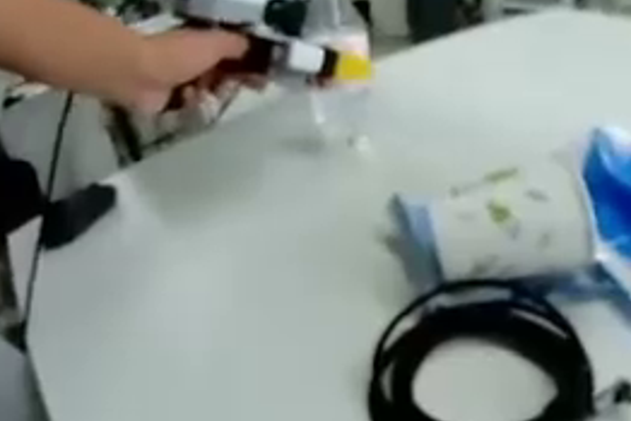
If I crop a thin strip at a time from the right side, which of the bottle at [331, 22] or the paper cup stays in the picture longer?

the bottle

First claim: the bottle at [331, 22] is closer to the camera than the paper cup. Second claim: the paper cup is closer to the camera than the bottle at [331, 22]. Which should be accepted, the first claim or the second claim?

the second claim

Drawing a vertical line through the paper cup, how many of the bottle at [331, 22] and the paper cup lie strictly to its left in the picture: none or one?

one

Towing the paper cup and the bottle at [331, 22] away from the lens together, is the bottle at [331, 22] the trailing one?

no

